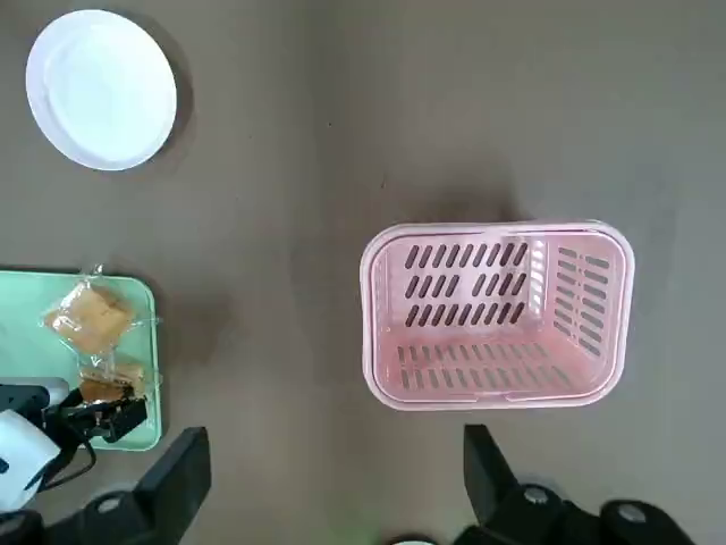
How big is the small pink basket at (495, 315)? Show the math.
Actual span ~ 27.5 cm
Opposite edges: (364, 318), (629, 313)
Apparent span = sqrt((629 - 364)**2 + (318 - 313)**2) = 265 px
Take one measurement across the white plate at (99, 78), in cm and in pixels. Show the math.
Actual span ~ 18.4 cm
Opposite edges: (26, 90), (175, 90)
Apparent span = 175 - 26 = 149 px
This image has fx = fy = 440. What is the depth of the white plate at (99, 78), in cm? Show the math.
Depth = focal length * actual span / apparent span = 440 * 18.4 / 149 = 54.3 cm
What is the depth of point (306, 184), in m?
0.573
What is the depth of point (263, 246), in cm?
59.2
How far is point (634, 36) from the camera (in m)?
0.526
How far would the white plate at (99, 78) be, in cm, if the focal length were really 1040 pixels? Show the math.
Depth = focal length * actual span / apparent span = 1040 * 18.4 / 149 = 128.4 cm
